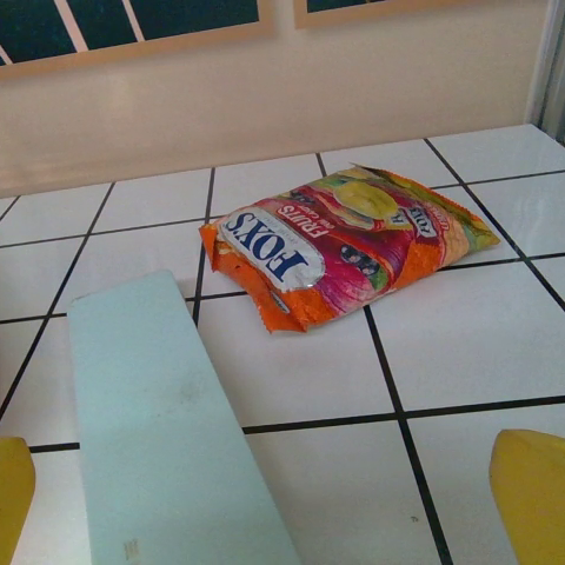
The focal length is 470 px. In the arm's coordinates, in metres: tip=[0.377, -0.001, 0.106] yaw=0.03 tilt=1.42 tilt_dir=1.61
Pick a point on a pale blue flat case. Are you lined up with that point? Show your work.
Pale blue flat case: pixel (172, 425)
Spot straight below the gripper: below the image
Error right in the image ≈ -0.043 m
Error up in the image ≈ 0.067 m
Image right, in the arm's axes = (cos(yaw), sin(yaw)) = (cos(0.03), sin(0.03)) = (1.000, 0.030)
Image up, in the arm's axes = (-sin(yaw), cos(yaw)) = (-0.030, 1.000)
Move = error right * image right + error up * image up = -0.043 * (1.000, 0.030) + 0.067 * (-0.030, 1.000) = (-0.045, 0.066) m
New position = tip + move = (0.377, -0.001) + (-0.045, 0.066) = (0.332, 0.065) m
Distance to move = sqrt((-0.045)^2 + 0.066^2) = 0.080 m
Lined up (within 0.02 m)? 0.080 >= 0.02, so no
